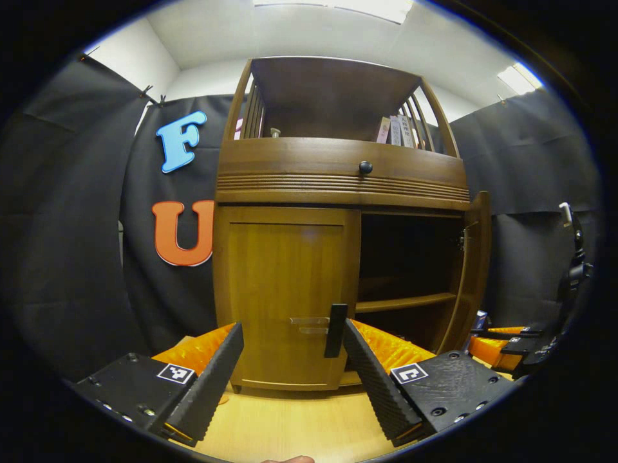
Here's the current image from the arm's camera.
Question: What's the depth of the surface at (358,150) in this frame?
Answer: ~13.8 in

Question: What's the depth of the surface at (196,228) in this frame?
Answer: ~26.9 in

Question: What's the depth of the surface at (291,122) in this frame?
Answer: ~28.2 in

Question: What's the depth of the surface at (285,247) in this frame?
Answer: ~13.6 in

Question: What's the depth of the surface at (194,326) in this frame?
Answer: ~27.3 in

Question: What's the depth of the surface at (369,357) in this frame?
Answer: ~3.4 in

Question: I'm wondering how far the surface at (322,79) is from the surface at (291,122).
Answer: ~10.3 in

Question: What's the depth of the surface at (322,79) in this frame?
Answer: ~19.4 in

